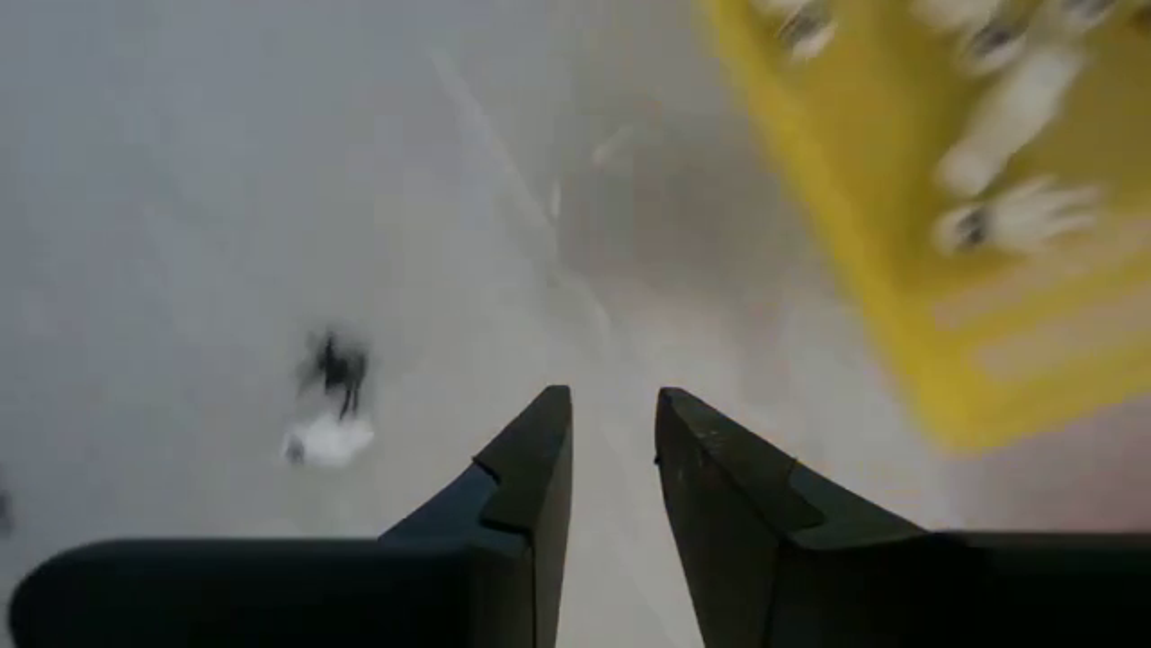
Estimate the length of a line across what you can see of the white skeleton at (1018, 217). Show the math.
True size ≈ 1.7 cm
Edges: (1008, 190), (1031, 253)
Size in the image = sqrt((1031 - 1008)^2 + (253 - 190)^2) = 67 px
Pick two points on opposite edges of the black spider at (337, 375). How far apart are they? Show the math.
True size ≈ 2.1 cm
Edges: (310, 361), (359, 387)
Size in the image = sqrt((359 - 310)^2 + (387 - 361)^2) = 55 px
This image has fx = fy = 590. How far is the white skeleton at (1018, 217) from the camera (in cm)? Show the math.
Distance = focal length * true size / size in the image = 590 * 1.7 / 67 = 15.0 cm
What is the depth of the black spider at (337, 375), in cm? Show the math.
Distance = focal length * true size / size in the image = 590 * 2.1 / 55 = 22.5 cm
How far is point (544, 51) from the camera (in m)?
0.17
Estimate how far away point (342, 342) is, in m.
0.21
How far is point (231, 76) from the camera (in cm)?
19.4
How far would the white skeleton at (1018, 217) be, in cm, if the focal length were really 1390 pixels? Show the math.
Distance = focal length * true size / size in the image = 1390 * 1.7 / 67 = 35.3 cm
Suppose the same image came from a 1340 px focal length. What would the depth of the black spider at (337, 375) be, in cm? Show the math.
Distance = focal length * true size / size in the image = 1340 * 2.1 / 55 = 51.2 cm
